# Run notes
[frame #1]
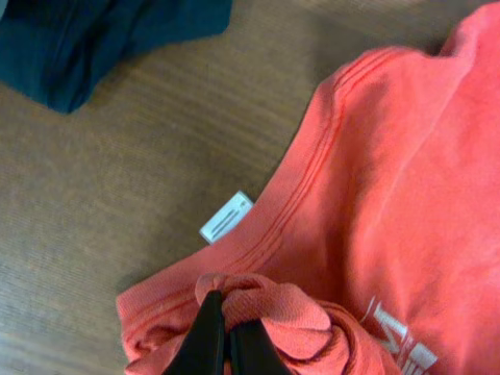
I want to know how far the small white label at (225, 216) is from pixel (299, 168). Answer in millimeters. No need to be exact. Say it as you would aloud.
Fifty-three millimetres
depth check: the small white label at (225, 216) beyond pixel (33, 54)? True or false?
True
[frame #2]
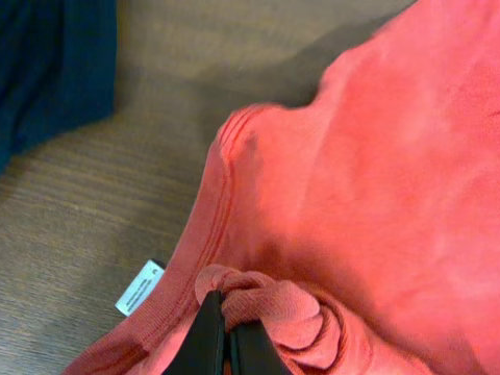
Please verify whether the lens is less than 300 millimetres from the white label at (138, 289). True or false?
True
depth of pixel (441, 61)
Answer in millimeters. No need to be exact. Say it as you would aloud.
Two hundred thirty-one millimetres
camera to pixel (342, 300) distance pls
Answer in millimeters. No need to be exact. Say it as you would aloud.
Two hundred two millimetres
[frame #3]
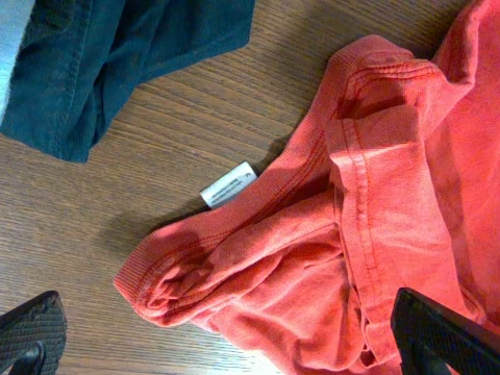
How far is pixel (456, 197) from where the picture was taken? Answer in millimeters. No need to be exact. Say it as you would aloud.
Two hundred thirty-six millimetres
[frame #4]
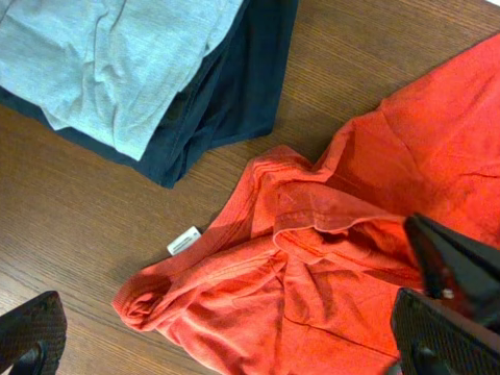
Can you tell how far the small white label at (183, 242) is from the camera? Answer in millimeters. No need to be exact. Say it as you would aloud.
Three hundred eleven millimetres
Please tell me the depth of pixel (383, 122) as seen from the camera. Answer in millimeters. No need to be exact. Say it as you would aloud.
Three hundred one millimetres
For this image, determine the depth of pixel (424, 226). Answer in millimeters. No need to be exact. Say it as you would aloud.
Two hundred forty-one millimetres
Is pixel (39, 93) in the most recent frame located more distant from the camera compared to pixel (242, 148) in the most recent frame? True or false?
False
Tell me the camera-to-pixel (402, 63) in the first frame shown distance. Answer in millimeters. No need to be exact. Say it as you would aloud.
One hundred seventy-nine millimetres
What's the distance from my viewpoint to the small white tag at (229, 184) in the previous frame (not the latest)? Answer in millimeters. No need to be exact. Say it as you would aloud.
One hundred ninety-nine millimetres
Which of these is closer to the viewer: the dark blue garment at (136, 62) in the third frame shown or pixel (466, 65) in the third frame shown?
The dark blue garment at (136, 62) in the third frame shown
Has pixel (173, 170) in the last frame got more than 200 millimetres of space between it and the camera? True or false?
True
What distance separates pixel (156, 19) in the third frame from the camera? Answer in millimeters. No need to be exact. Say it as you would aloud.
One hundred forty-five millimetres
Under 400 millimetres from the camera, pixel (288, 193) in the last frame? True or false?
True
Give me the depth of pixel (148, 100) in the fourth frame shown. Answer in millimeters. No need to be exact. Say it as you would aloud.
Two hundred thirty-eight millimetres
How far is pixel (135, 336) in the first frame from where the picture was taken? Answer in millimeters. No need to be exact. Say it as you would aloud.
One hundred eighty-five millimetres
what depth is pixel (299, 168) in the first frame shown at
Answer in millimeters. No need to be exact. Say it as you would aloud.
Two hundred six millimetres
